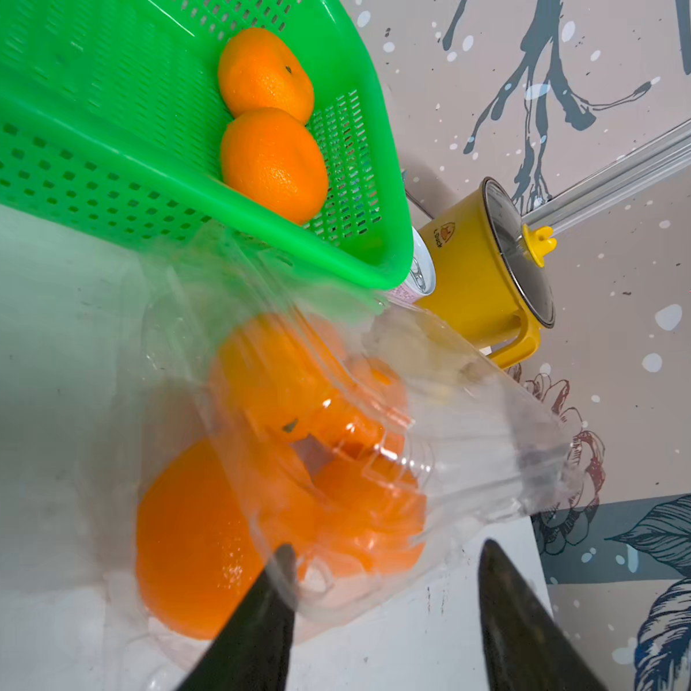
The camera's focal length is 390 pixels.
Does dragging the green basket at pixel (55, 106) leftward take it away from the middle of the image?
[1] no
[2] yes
[2] yes
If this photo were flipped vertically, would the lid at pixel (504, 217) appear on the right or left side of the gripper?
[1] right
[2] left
[1] right
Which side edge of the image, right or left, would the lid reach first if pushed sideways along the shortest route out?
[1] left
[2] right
[2] right
